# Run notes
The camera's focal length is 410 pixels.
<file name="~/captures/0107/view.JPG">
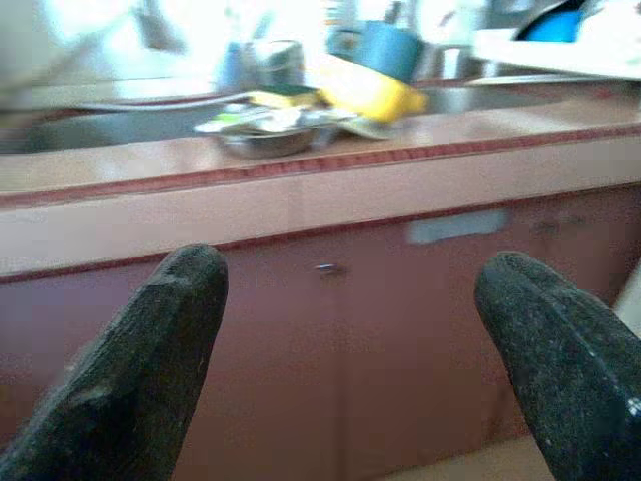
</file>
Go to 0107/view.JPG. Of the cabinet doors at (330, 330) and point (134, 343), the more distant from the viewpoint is the cabinet doors at (330, 330).
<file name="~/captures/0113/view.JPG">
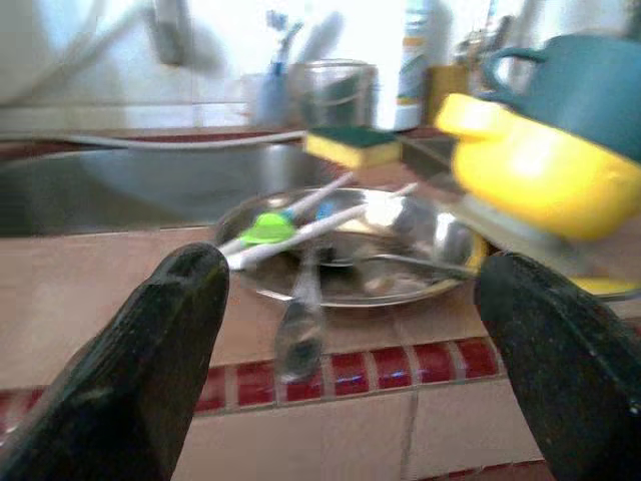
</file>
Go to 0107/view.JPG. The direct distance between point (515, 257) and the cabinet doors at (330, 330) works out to 50.3 centimetres.
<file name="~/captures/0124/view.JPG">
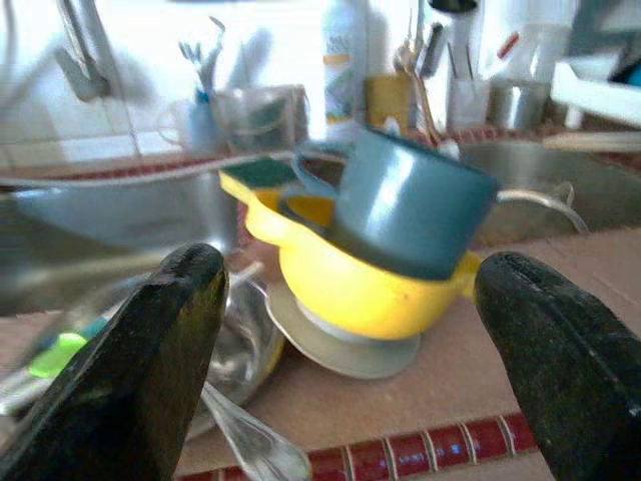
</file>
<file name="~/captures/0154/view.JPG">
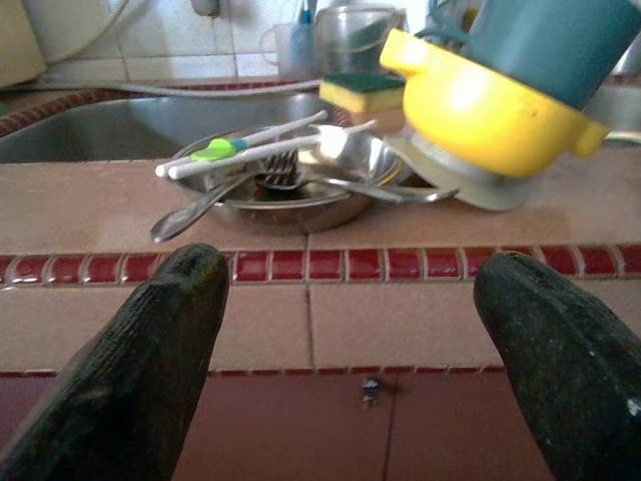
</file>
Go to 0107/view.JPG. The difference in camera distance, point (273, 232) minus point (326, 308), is -13.7 centimetres.
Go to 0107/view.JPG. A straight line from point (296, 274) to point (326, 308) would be 7.5 centimetres long.
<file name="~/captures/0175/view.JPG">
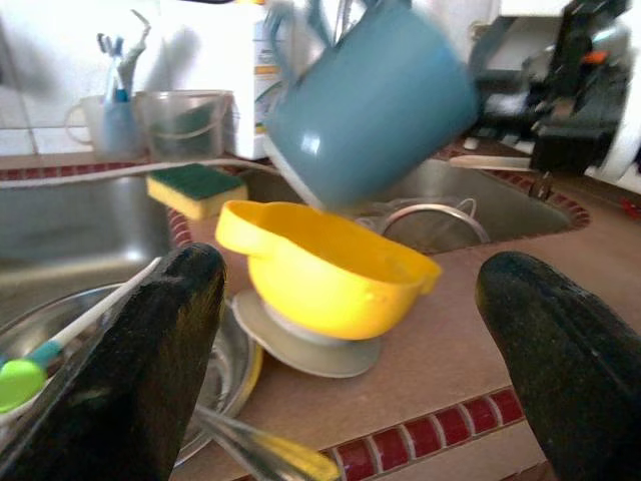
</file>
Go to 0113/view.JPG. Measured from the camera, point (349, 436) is 18.4 centimetres away.
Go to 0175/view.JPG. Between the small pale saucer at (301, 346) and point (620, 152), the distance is 18.5 centimetres.
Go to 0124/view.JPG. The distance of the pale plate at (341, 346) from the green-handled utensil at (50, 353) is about 14.8 centimetres.
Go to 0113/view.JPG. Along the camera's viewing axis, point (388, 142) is 44.5 centimetres out.
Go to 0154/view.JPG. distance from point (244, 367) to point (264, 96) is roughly 46.0 centimetres
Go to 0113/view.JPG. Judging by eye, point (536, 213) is 21.7 centimetres from the camera.
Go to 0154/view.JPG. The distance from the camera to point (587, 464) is 6.3 centimetres.
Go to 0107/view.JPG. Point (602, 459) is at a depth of 6.1 centimetres.
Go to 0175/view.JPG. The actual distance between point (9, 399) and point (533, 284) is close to 20.6 centimetres.
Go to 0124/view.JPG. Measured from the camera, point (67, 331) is 22.7 centimetres away.
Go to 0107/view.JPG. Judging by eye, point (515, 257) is 9.5 centimetres from the camera.
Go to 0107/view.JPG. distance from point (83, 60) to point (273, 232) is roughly 62.6 centimetres
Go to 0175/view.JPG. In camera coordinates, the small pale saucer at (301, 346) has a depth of 22.2 centimetres.
